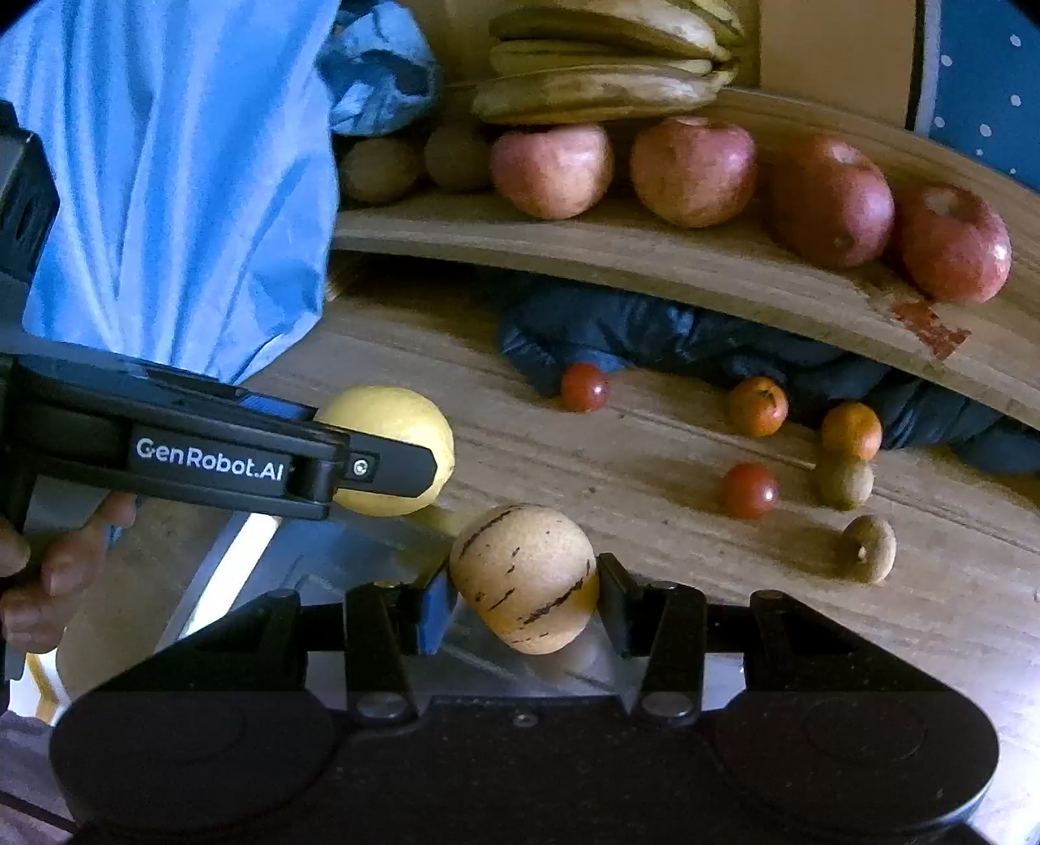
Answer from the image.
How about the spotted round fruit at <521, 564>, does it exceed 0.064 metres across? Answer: Nope.
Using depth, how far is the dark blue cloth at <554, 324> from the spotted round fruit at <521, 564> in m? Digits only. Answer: 0.162
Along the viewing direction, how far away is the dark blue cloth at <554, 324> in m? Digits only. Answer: 0.248
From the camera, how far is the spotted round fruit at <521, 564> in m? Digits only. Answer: 0.116
